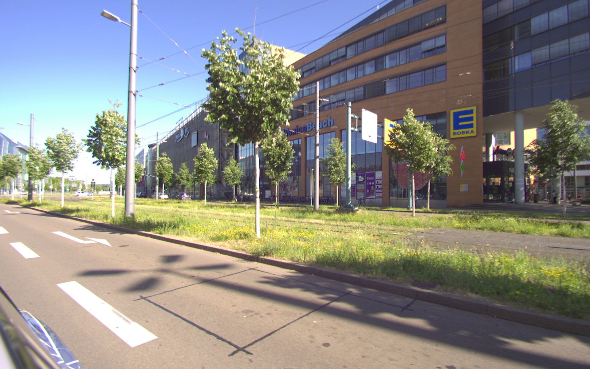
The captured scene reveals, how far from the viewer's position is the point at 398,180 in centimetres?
3745

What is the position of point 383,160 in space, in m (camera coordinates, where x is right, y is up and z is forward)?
(11.79, 2.83, 38.58)

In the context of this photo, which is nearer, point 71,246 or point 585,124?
point 71,246

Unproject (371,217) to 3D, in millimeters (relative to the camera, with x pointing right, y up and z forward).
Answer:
(4740, -1935, 17940)

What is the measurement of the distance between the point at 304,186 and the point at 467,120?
25.0 metres

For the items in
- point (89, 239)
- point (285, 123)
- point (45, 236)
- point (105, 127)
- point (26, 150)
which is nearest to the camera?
point (285, 123)

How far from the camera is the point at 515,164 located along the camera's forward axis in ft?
104

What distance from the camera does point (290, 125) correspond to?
818cm

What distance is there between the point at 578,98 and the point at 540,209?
10.1 meters

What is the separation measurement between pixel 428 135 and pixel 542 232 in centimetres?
721

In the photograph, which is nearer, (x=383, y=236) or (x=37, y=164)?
(x=383, y=236)

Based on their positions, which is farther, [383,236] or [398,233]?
[398,233]

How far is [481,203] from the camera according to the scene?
102 ft

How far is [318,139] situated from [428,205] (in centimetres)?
1292

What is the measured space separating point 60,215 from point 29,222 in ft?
9.58

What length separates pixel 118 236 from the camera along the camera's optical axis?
10.2m

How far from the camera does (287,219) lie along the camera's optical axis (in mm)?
19709

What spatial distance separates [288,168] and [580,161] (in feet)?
70.0

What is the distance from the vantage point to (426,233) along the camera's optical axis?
12.4 meters

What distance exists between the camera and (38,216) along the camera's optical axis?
63.8 ft

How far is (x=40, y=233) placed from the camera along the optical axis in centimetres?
1105

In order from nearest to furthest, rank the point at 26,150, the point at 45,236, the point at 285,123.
the point at 285,123, the point at 45,236, the point at 26,150

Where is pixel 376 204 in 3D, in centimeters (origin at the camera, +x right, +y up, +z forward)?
(1109, -269, 3950)
